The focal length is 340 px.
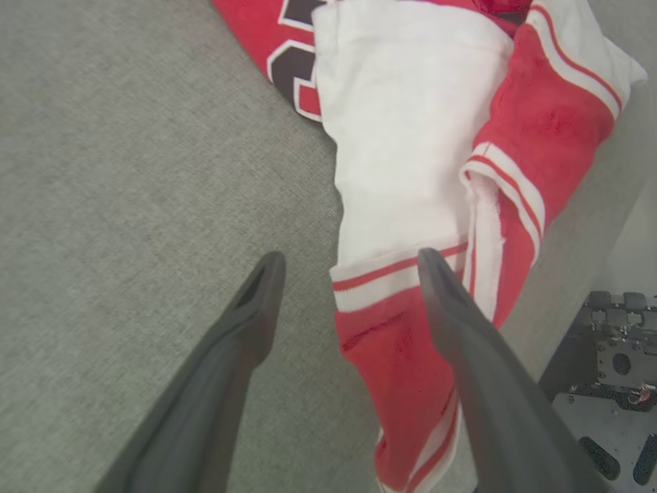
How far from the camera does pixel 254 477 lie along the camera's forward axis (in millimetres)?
140

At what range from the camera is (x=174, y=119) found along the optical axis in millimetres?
166

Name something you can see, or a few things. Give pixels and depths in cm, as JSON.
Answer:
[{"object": "white sleeve", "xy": [403, 137], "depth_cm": 13.8}]

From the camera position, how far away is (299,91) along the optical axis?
15.7 centimetres

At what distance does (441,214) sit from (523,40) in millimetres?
85

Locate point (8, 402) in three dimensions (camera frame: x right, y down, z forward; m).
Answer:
(-0.123, 0.060, 0.136)

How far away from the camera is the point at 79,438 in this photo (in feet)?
0.445

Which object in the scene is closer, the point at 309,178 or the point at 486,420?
the point at 486,420

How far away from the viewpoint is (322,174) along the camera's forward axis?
6.41 inches

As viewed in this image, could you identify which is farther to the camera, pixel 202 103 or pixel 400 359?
pixel 202 103

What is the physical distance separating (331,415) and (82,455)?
0.314 ft

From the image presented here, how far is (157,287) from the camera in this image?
0.148 metres

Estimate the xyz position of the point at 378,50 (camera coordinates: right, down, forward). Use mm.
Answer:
(21, -85, 141)

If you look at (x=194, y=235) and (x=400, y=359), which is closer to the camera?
(x=400, y=359)

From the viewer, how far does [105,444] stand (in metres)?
0.136

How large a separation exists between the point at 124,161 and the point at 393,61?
129 millimetres

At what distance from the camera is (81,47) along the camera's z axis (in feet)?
0.581
